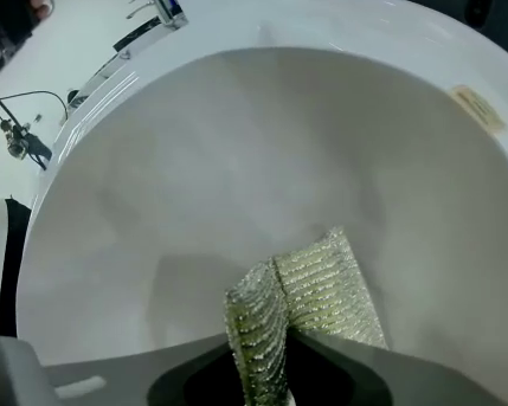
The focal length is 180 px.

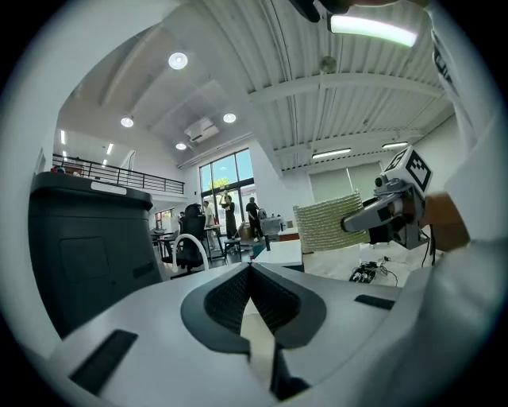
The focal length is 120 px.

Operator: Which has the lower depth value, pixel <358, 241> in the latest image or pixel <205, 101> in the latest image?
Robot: Pixel <358, 241> in the latest image.
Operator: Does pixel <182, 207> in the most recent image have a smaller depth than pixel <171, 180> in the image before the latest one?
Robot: Nope.
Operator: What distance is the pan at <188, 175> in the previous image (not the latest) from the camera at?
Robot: About 13cm.
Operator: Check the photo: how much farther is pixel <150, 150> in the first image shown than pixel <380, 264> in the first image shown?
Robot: About 6cm.
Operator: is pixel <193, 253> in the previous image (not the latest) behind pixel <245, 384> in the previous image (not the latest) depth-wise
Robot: Yep.
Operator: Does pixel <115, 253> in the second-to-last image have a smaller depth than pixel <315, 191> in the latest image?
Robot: Yep.
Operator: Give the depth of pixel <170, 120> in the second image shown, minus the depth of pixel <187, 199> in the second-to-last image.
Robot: 354cm.
